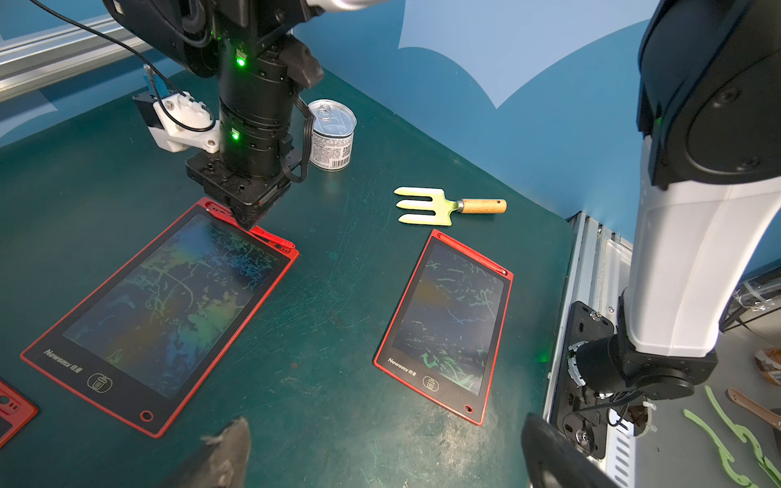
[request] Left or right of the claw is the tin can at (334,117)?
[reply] left
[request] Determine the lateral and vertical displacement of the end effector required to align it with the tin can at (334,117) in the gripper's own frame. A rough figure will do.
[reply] 7 cm left and 9 cm up
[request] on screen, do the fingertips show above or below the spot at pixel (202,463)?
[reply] above
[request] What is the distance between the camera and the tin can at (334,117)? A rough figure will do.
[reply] 40 cm
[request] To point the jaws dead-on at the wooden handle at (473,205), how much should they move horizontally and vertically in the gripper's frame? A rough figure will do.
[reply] 15 cm right and 3 cm down
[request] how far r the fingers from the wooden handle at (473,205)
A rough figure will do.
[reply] 41 cm
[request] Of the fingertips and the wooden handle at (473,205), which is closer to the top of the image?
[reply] the wooden handle at (473,205)
